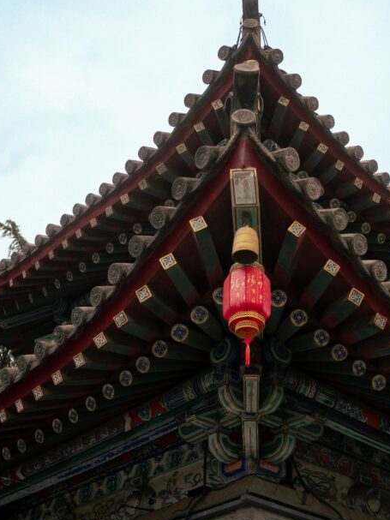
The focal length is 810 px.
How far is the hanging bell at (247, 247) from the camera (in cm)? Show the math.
Opposite edges: (246, 225), (246, 264)
Actual size ~ 21.2 cm
Size in the image = 264 - 225 = 39 px
Distance = focal length * actual size / size in the image = 810 * 21.2 / 39 = 440.3 cm
